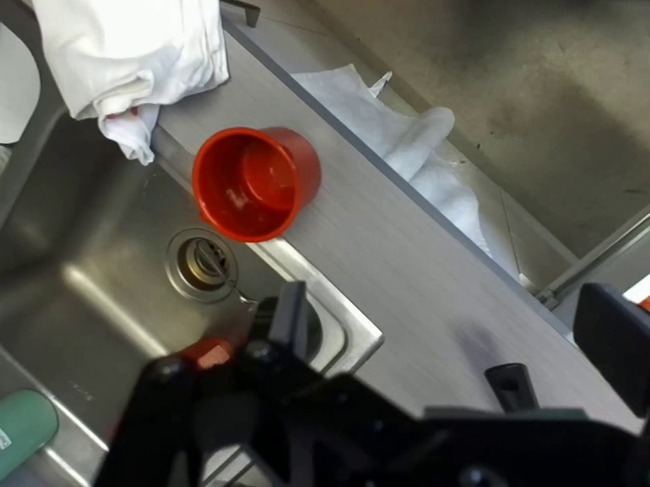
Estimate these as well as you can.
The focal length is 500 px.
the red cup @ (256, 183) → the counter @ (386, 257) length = 5 in.
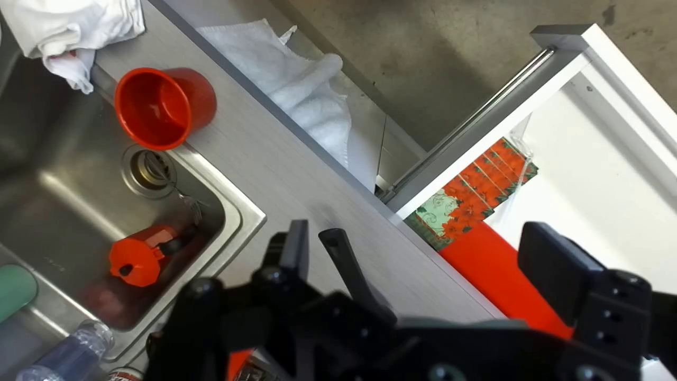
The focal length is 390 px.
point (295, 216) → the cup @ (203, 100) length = 7 in.
